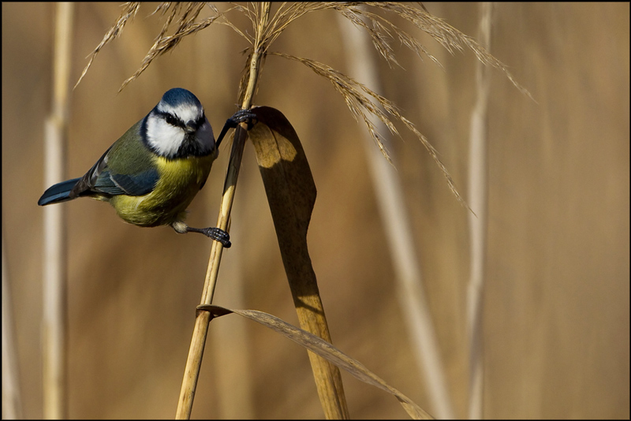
Between the blue tit @ (155,166) and point (276,145), the greater distance from the camera belongs to the blue tit @ (155,166).
Straight-line distance, point (165,174) to the blue tit @ (155,166): 0.7 cm.
Relative to the camera, point (192,133) sits at a depth of 31.4 cm.
